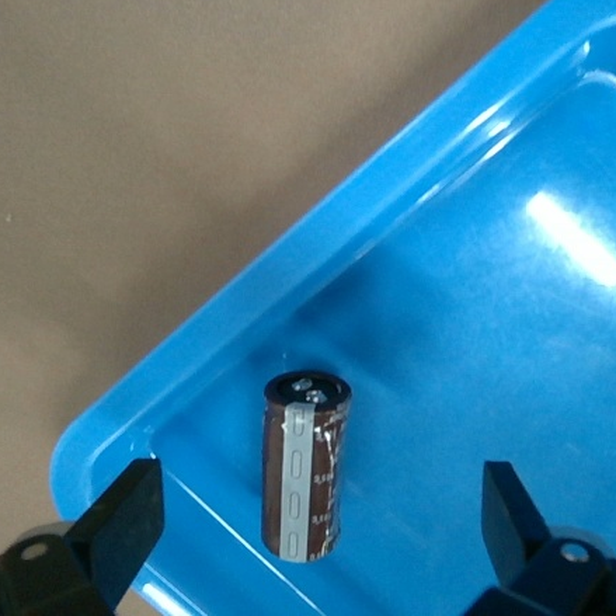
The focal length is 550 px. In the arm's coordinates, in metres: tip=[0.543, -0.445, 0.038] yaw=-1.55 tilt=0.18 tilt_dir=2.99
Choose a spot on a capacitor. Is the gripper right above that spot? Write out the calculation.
Capacitor: at (306, 466)
Spot straight below the gripper: (326, 466)
Error right in the image ≈ -0.006 m
Error up in the image ≈ 0.000 m
Image right, in the arm's axes = (cos(yaw), sin(yaw)) = (cos(-1.55), sin(-1.55)) = (0.021, -1.000)
Image up, in the arm's axes = (-sin(yaw), cos(yaw)) = (1.000, 0.021)
Move = error right · image right + error up · image up = -0.006 · (0.021, -1.000) + 0.000 · (1.000, 0.021) = (0.000, 0.006) m
Target = tip + move = (0.543, -0.445) + (0.000, 0.006) = (0.543, -0.439) m
Length of the move = √(0.000² + 0.006²) = 0.006 m
Lined up (within 0.02 m)? 0.006 < 0.02, so yes
